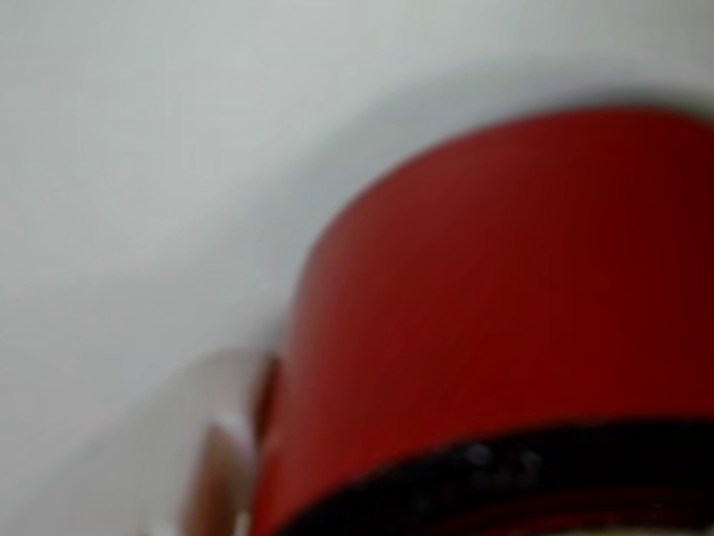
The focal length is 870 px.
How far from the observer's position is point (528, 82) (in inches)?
4.73

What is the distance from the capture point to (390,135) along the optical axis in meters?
0.127

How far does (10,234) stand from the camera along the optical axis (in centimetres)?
14.1

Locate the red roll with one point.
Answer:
[578,310]

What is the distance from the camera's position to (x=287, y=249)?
5.36 inches
